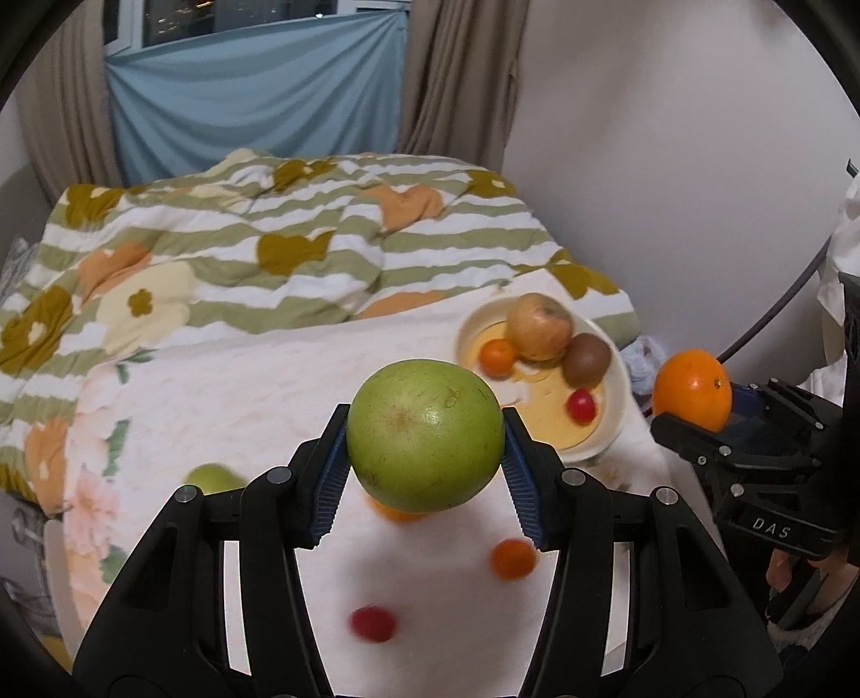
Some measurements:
(1) What distance separates the orange at (691, 386) from the camera?
Solution: 0.130 m
(2) Does a 0.02 m opening suffice to grasp the green fruit at (425, 430) across its width? True or false?
Solution: False
(3) Give me the range from the camera to the small red fruit at (580, 406).
Solution: 0.288 m
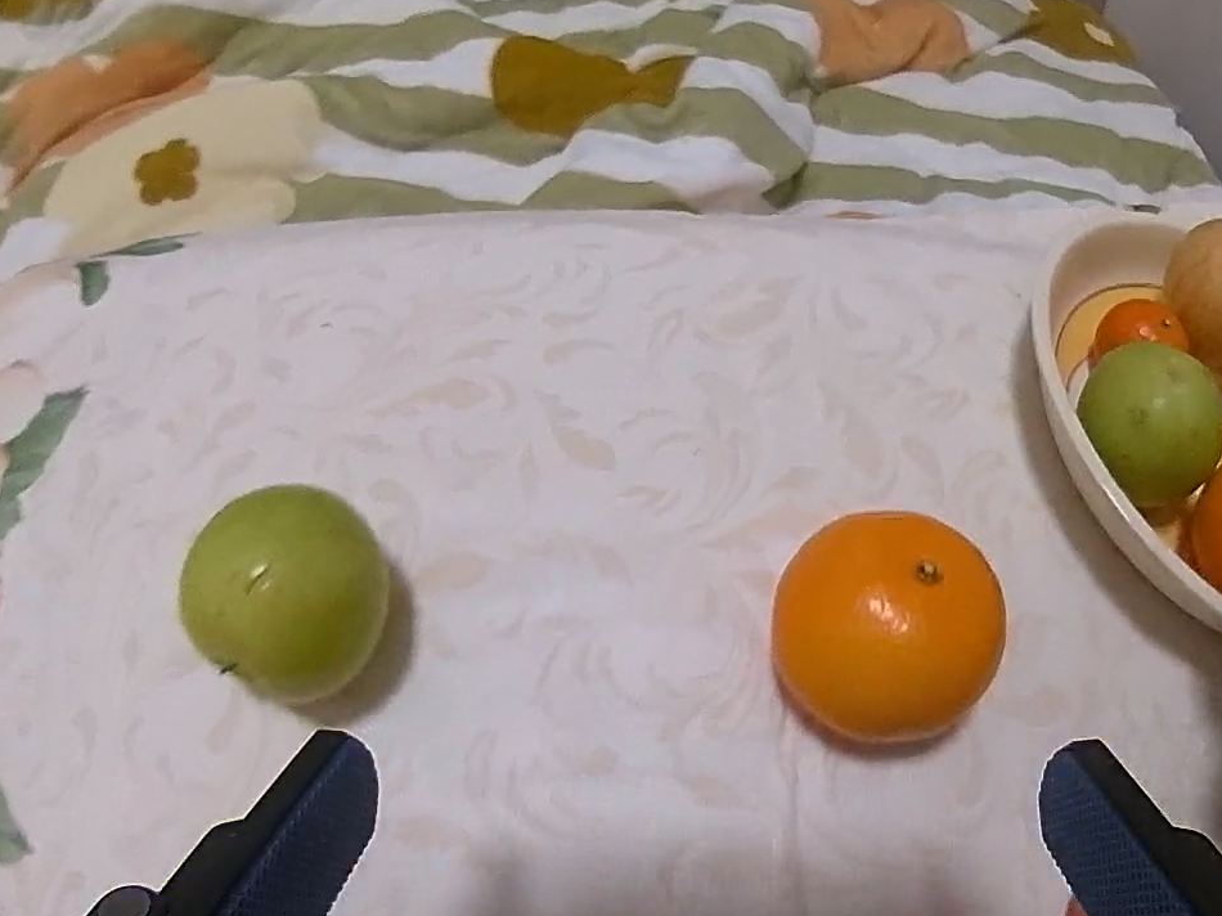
(4) What distance separates the green fruit at (284, 578) from the camera?
Solution: 0.160 m
(5) Does a 0.11 m opening suffice to grasp the orange at (885, 636) across its width? True or false?
Solution: True
(6) Give me the range from the camera to the orange at (885, 636).
Solution: 0.170 m
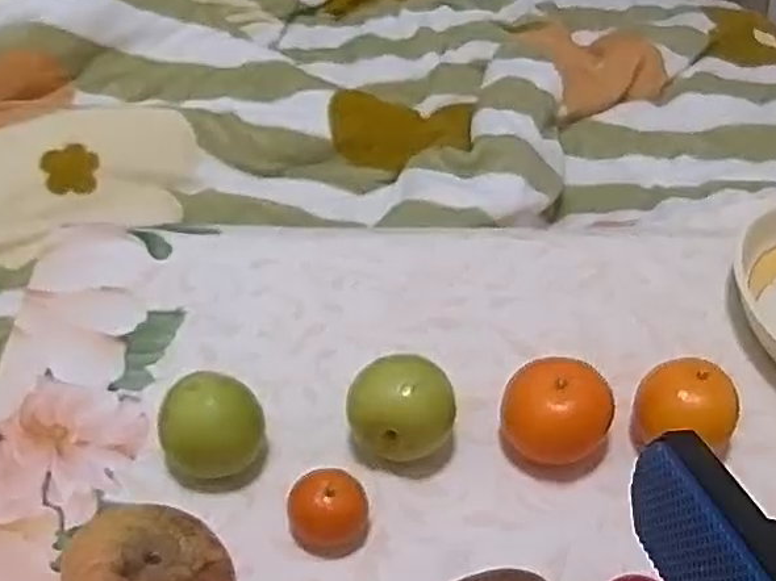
(7) What distance separates the apple at (403, 401) from the camera?
Solution: 0.372 m
(8) Does a 0.09 m opening suffice to grasp the apple at (403, 401) across its width? True or false?
Solution: True
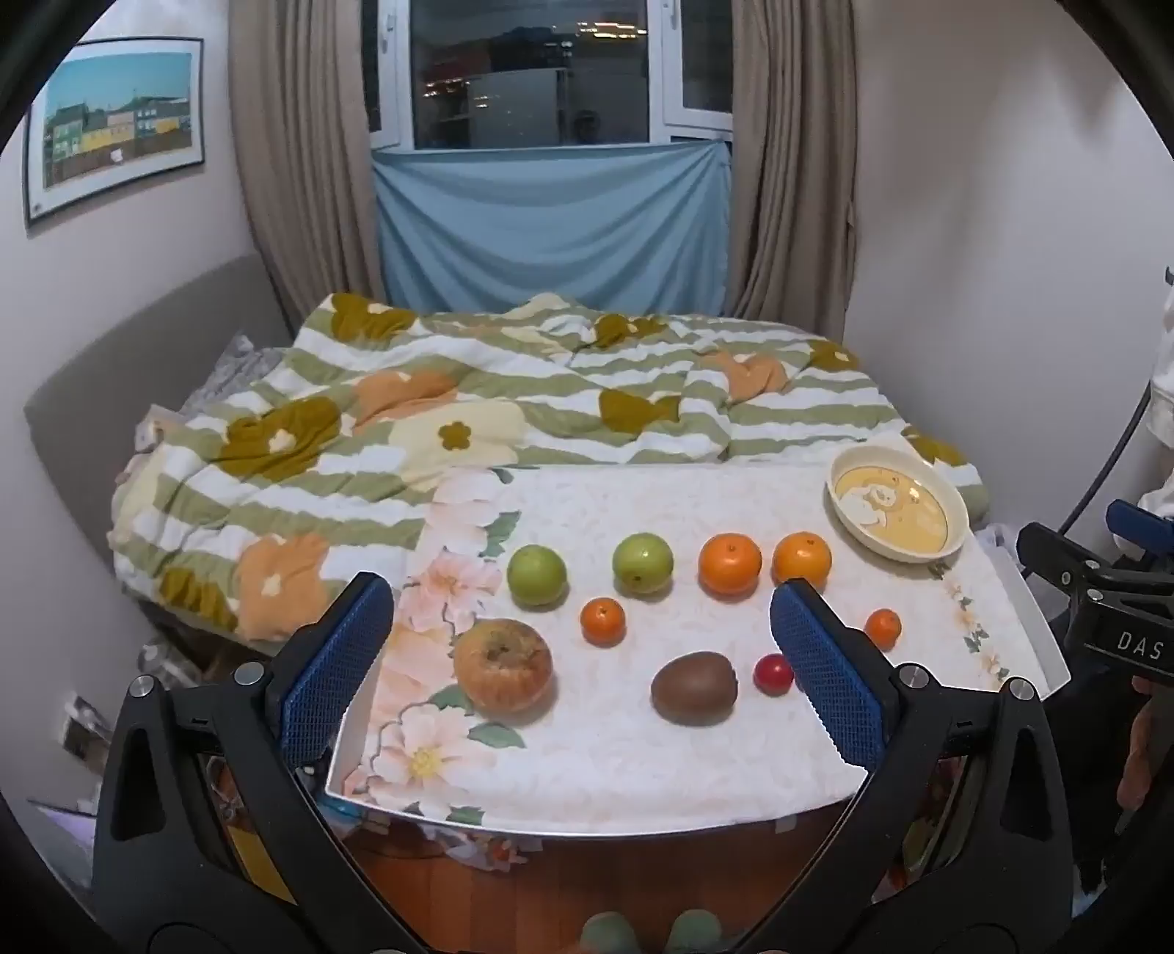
(9) What distance separates the striped floral quilt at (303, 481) from the camera?
Solution: 0.806 m
